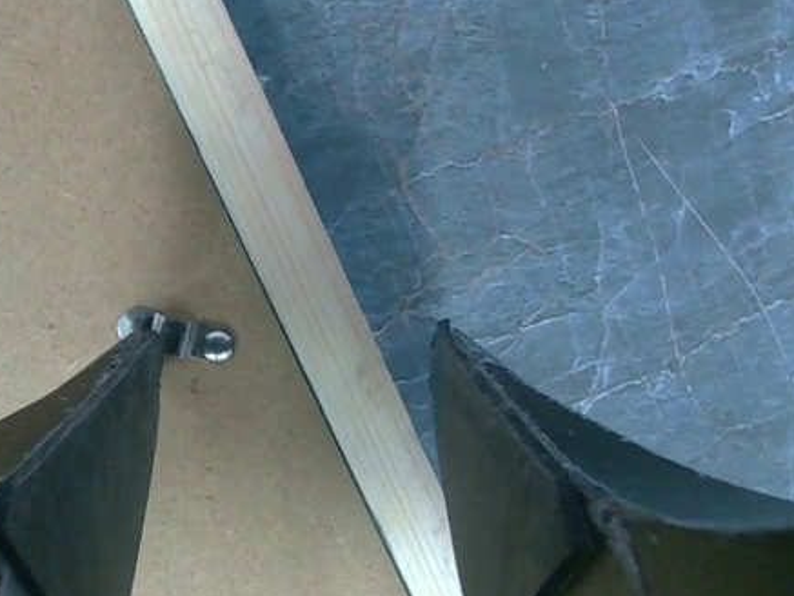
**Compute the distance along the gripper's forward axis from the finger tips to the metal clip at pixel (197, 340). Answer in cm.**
0.7 cm

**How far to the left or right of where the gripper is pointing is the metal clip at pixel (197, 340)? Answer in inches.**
0.8 in to the left

